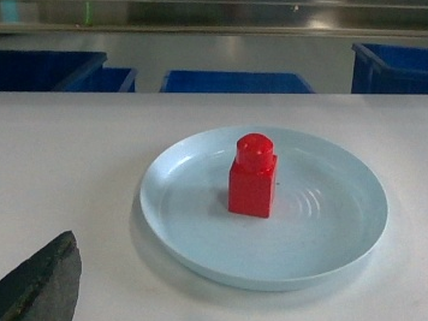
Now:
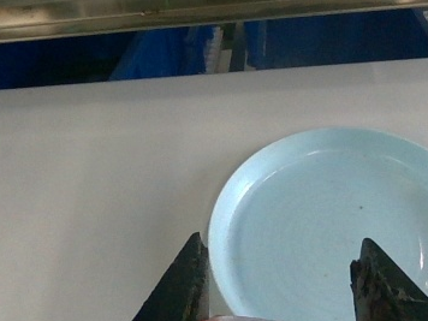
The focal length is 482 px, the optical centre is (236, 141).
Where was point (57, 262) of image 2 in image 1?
out of view
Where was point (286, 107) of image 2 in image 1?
[197, 116]
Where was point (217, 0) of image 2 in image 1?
[144, 16]
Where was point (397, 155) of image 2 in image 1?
[287, 146]
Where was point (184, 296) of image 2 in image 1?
on the gripper
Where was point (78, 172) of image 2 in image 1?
out of view
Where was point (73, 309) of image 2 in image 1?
out of view
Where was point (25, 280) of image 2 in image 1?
out of view
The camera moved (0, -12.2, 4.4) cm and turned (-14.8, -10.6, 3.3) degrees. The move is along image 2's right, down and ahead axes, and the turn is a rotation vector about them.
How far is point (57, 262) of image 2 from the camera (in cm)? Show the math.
In image 1: out of view, so can't triangulate
Depth by eye ≈ 35.1 cm
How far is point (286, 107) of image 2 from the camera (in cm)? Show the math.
In image 1: (197, 116)
Lens distortion: small
Corrected for the turn = (197, 116) rotated by (14.8, 10.6, -3.3) degrees = (282, -14)
Parallax in y = -14 − 107 = -121 px
Pixels from centre = -14 − 141 = -155 px
Depth = (focal length × move down − pixels from centre × move ahead) ÷ parallax = (482 × (-12.2) − (-155) × 4.4) ÷ (-121) = (-5880.4 − (-682)) ÷ (-121) = -5198.4 ÷ (-121) = 43.0 cm
